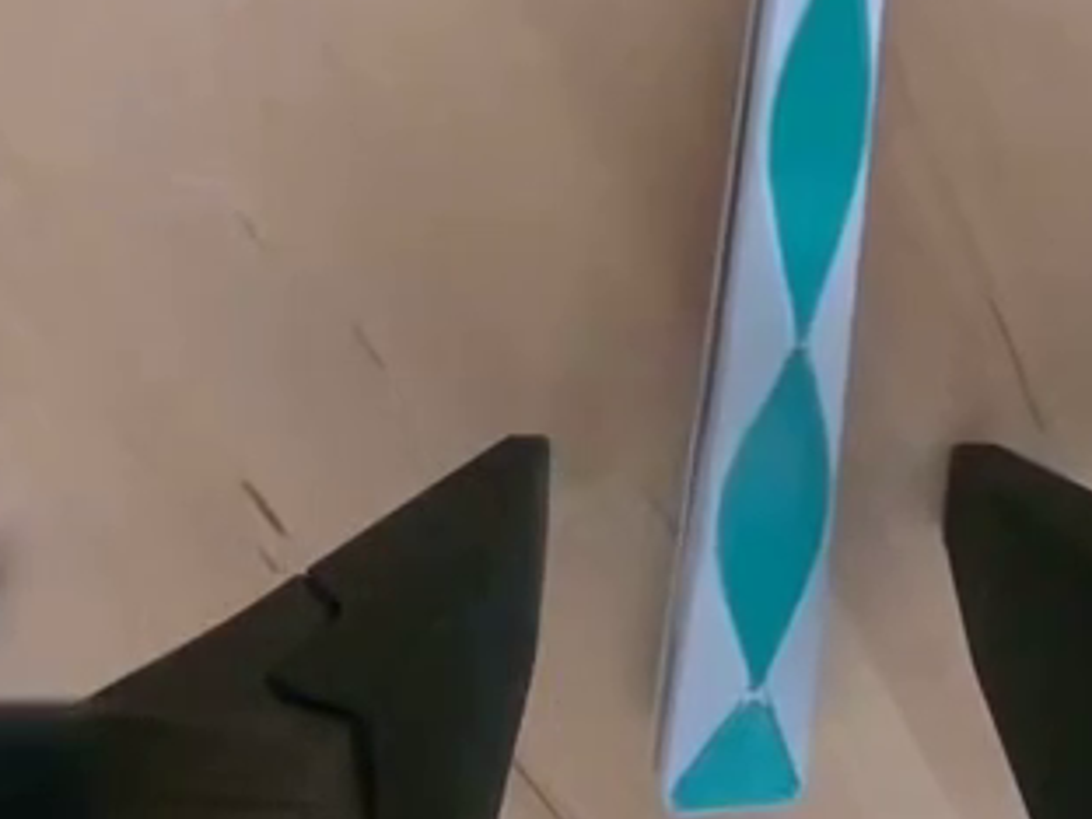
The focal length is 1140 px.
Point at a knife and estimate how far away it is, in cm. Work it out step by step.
Position in the image: (789, 316)
Opposite edges: (727, 225), (859, 240)
Apparent span = √((859 - 727)² + (240 - 225)²) = 133 px
Actual span ≈ 1.1 cm
Depth = focal length × actual span / apparent span = 1140 × 1.1 / 133 = 9.4 cm
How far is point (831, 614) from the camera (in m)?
0.11
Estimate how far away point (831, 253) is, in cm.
9.4
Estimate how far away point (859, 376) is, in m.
0.11
